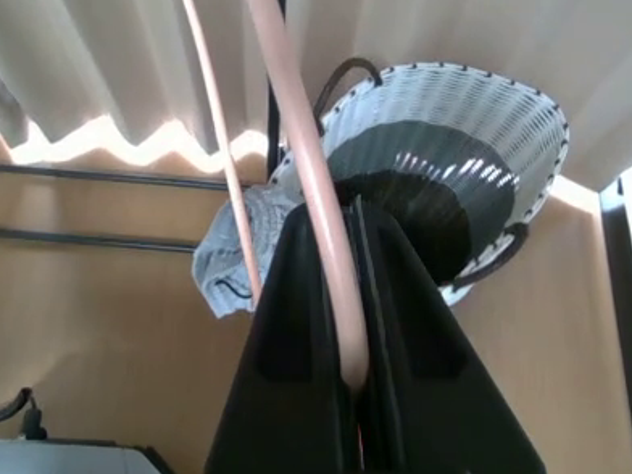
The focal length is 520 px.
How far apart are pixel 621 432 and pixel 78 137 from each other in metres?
1.391

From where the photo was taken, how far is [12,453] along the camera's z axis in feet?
2.482

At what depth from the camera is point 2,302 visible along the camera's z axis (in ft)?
3.621

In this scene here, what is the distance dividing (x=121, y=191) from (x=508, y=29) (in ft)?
2.876

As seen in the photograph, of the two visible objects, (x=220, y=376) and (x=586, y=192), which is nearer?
(x=220, y=376)

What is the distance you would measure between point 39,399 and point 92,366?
11.8cm

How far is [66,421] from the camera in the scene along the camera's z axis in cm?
102.7

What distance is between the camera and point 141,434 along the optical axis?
3.369 feet

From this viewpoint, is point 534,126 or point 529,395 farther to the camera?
point 529,395

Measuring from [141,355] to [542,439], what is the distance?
0.858m

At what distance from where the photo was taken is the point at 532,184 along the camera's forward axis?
0.876 meters

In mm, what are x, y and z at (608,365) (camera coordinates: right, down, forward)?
(650, 285, 1170)

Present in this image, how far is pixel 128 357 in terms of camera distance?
1085 millimetres

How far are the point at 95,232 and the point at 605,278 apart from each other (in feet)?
3.897

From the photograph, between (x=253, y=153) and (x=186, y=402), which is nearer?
(x=186, y=402)

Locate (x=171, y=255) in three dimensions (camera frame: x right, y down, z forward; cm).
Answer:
(-32.3, 4.2, 117.1)

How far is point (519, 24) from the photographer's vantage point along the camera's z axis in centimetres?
87.5

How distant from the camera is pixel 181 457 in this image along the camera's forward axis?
101.6 centimetres

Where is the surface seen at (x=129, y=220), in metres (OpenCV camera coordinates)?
(-0.426, -0.039, 1.190)

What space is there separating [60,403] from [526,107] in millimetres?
1049

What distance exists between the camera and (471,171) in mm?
1035
